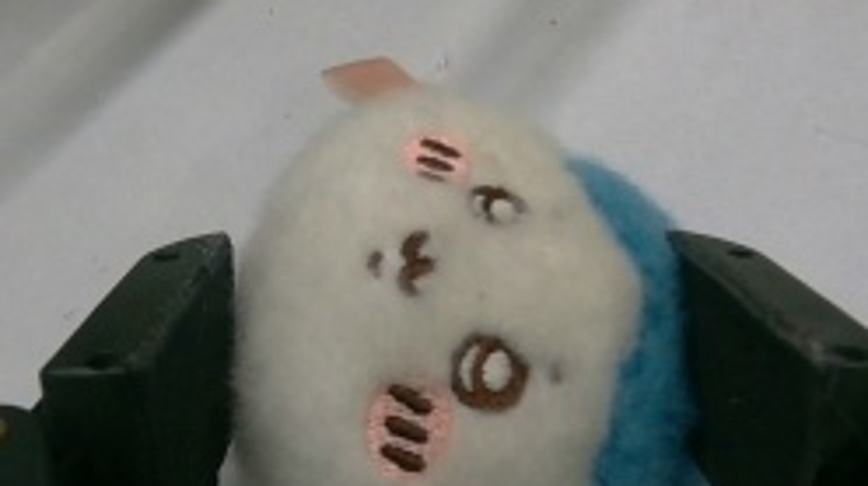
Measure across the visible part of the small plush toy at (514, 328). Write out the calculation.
Real span ~ 5.3 cm
Opposite edges: (238, 362), (680, 308)
Span in the image = sqrt((680 - 238)**2 + (362 - 308)**2) = 445 px
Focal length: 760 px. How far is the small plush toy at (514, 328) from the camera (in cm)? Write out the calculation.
Depth = focal length * real span / span in the image = 760 * 5.3 / 445 = 9.1 cm
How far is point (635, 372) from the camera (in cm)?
8.7
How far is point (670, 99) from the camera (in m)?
0.121
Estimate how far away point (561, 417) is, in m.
0.083
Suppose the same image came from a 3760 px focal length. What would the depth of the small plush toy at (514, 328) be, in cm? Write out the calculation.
Depth = focal length * real span / span in the image = 3760 * 5.3 / 445 = 44.8 cm
